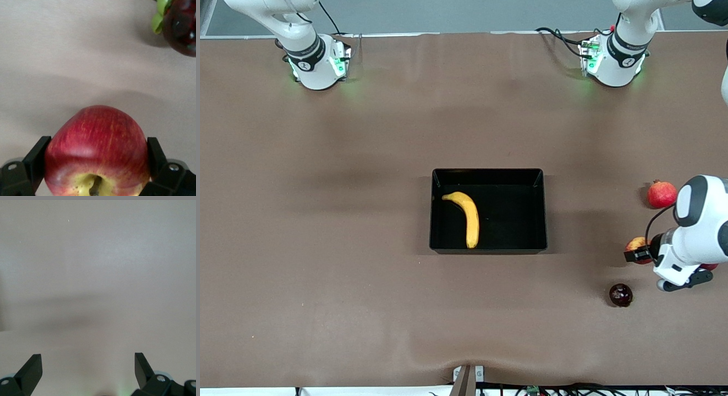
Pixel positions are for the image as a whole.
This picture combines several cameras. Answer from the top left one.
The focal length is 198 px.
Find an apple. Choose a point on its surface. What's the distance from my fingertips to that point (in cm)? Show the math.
Where the fingertips would meet: at (99, 150), depth ≈ 16.4 cm
Apple: at (97, 140), depth ≈ 11.0 cm
Forward = object depth - fingertip depth = 11.0 - 16.4 = -5.4 cm
Right of the fingertips ≈ 0.2 cm
Down from the fingertips ≈ -2.6 cm
Distance = √(forward² + right² + down²) = √((-5.4)² + 0.2² + (-2.6)²) = 6.0 cm
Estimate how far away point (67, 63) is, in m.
0.196
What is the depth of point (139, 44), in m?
0.191
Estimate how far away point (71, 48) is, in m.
0.192
